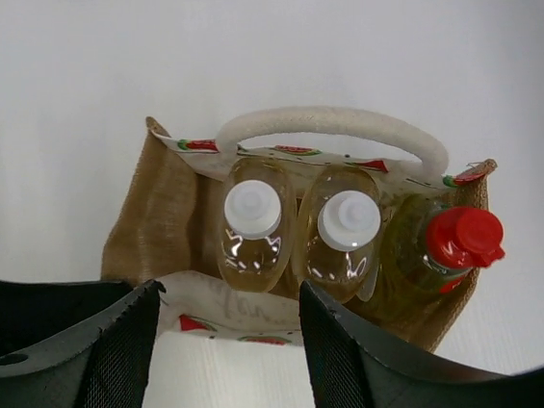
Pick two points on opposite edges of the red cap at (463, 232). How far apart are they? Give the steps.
Physical size ≈ 3.1 cm
Opposite edges: (462, 206), (465, 268)
Size in the image = √((465 - 462)² + (268 - 206)²) = 62 px
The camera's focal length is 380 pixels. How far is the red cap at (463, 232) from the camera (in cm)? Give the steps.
Distance from the camera = focal length · physical size / size in the image = 380 · 3.1 / 62 = 19.0 cm
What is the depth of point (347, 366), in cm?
8.6
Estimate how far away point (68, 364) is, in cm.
7.1
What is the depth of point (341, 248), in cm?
20.9
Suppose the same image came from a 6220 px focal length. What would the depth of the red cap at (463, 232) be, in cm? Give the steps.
Distance from the camera = focal length · physical size / size in the image = 6220 · 3.1 / 62 = 311.0 cm
